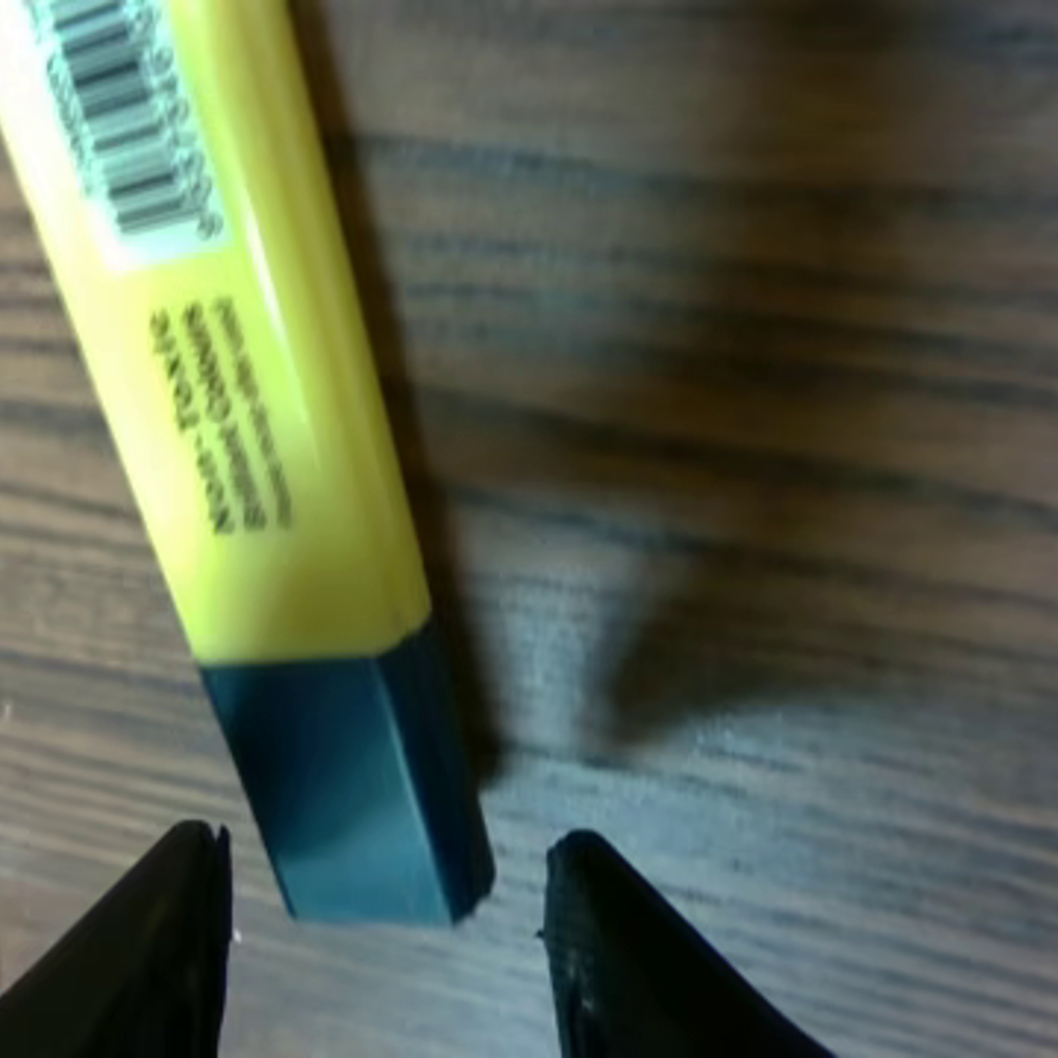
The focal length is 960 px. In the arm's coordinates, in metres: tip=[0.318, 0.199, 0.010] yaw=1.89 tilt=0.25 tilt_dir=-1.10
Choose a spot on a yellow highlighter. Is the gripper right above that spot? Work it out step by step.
Yellow highlighter: pixel (148, 92)
Spot straight below the gripper: (395, 875)
Offset right in the image ≈ -0.020 m
Offset up in the image ≈ 0.071 m
Image right, in the arm's axes = (cos(yaw), sin(yaw)) = (cos(1.89), sin(1.89)) = (-0.314, 0.949)
Image up, in the arm's axes = (-sin(yaw), cos(yaw)) = (-0.949, -0.314)
Move = offset right · image right + offset up · image up = -0.020 · (-0.314, 0.949) + 0.071 · (-0.949, -0.314) = (-0.061, -0.041) m
New position = tip + move = (0.318, 0.199) + (-0.061, -0.041) = (0.257, 0.158) m
Length of the move = √((-0.061)² + (-0.041)²) = 0.073 m
Lined up (within 0.02 m)? 0.073 ≥ 0.02, so no
